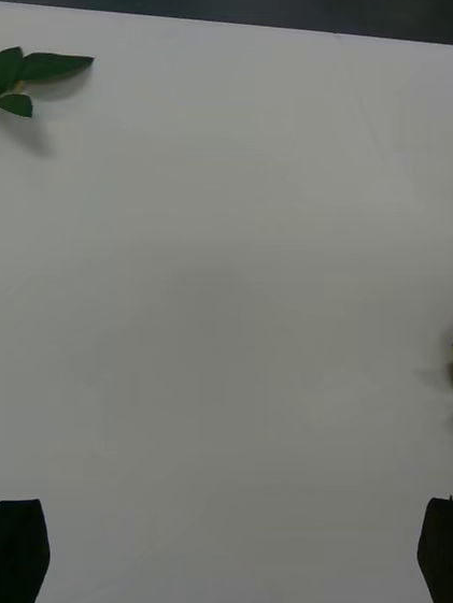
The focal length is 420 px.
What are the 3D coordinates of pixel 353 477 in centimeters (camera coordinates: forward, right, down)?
(33.3, 10.2, 14.1)

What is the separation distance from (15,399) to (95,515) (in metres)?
0.097

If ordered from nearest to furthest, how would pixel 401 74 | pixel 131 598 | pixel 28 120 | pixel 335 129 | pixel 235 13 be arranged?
1. pixel 131 598
2. pixel 28 120
3. pixel 335 129
4. pixel 401 74
5. pixel 235 13

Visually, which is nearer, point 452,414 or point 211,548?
point 211,548

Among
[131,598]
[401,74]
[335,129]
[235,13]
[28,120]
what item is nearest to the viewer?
[131,598]

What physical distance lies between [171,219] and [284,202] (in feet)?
0.371

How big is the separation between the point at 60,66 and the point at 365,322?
1.207 ft

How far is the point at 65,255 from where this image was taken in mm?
338

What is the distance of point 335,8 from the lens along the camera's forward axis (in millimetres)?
1761

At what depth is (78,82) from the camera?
1.307 feet

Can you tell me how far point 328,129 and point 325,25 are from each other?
1.600 m

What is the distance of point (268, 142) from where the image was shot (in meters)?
0.430

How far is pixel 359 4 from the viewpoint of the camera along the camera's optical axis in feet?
5.950

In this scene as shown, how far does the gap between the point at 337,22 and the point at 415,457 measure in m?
1.921

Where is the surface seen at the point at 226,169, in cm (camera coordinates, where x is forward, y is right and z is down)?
(40.5, 0.0, -12.7)

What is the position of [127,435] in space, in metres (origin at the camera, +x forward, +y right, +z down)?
(0.304, -0.071, 0.097)

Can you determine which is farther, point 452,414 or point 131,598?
point 452,414

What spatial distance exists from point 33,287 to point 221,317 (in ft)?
0.483

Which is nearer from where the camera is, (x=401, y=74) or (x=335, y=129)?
(x=335, y=129)

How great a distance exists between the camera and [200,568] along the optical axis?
286 millimetres

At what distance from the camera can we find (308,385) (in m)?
0.351

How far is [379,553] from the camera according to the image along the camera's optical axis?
318 millimetres

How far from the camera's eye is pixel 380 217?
0.432 meters
